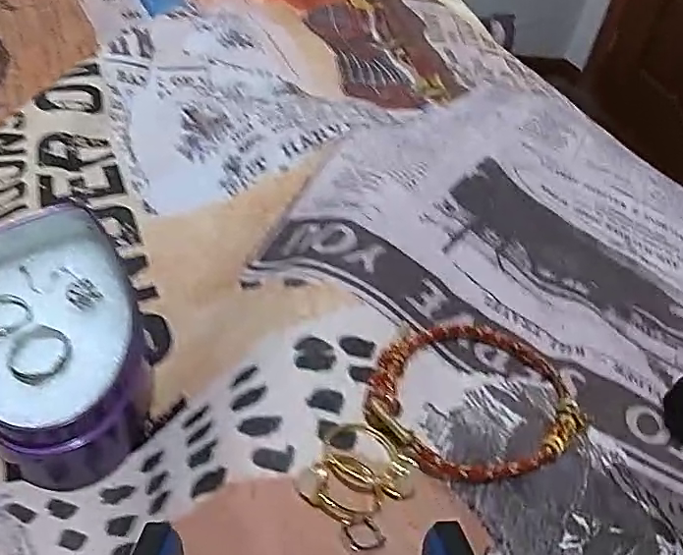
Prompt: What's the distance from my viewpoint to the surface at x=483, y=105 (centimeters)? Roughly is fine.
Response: 37

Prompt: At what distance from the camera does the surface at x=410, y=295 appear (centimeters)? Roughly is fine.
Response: 20

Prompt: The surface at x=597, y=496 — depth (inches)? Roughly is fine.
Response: 6

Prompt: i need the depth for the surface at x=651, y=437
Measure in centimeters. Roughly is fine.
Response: 16

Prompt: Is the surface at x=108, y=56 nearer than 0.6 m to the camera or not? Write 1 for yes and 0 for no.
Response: 1

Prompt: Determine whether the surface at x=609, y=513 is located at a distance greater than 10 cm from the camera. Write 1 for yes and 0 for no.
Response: 1

